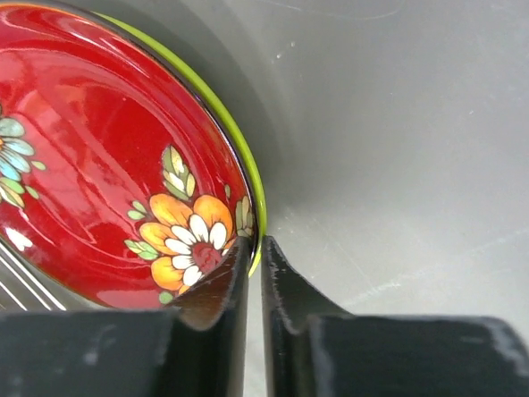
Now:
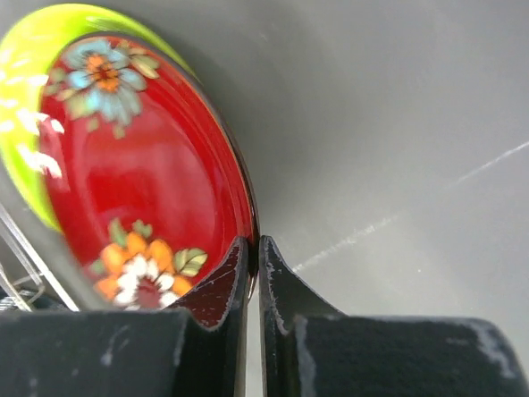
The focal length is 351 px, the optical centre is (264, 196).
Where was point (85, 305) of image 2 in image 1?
hidden
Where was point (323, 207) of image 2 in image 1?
[361, 251]
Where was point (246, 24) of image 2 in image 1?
[256, 49]
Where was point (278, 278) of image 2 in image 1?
on the gripper
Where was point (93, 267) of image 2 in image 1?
hidden
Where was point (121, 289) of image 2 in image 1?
hidden
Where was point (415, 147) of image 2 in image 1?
[475, 189]
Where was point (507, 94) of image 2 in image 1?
out of view
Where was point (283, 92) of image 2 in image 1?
[307, 127]
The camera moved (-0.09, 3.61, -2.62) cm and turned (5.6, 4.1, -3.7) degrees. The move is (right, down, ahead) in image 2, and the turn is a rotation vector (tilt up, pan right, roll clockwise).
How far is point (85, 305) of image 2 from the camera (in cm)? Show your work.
In image 1: hidden, so can't triangulate
Depth by eye ≈ 27.9 cm
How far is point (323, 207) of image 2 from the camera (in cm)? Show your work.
In image 1: (361, 251)
Lens distortion: small
Without the rotation = (361, 251) rotated by (-5.6, -4.1, 3.7) degrees = (331, 291)
Parallax in y = 291 − 207 = 84 px
Pixels from centre = 291 − 196 = 95 px
Depth = (focal length × move down − pixels from centre × move ahead) ÷ parallax = (351 × 3.61 − 95 × (-2.62)) ÷ 84 = (1267.11 − (-248.9)) ÷ 84 = 1516.01 ÷ 84 = 18.0 cm
